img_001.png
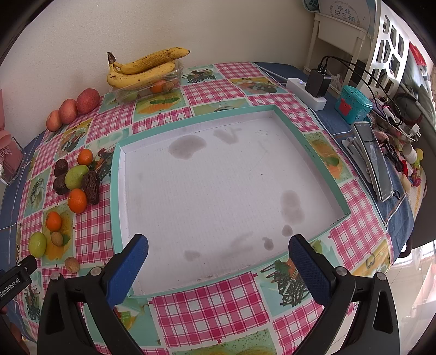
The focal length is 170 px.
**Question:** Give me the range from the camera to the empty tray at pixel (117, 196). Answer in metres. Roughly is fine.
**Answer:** 0.19

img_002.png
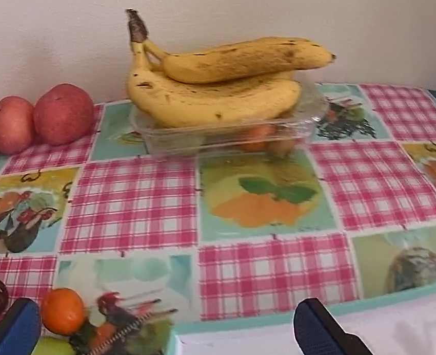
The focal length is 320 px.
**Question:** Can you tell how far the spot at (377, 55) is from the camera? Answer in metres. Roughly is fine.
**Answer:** 0.38

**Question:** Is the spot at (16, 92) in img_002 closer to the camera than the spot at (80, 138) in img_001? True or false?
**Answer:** false

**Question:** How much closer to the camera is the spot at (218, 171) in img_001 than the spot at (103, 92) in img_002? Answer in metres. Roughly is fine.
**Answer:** 0.17

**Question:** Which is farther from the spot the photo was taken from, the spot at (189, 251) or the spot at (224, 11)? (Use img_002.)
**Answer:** spot at (224, 11)

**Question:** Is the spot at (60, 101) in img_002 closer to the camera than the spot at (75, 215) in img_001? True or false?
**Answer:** false

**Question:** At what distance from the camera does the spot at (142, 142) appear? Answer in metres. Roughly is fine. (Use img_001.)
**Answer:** 0.24

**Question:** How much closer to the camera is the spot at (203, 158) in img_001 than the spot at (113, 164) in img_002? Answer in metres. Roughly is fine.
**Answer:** 0.08

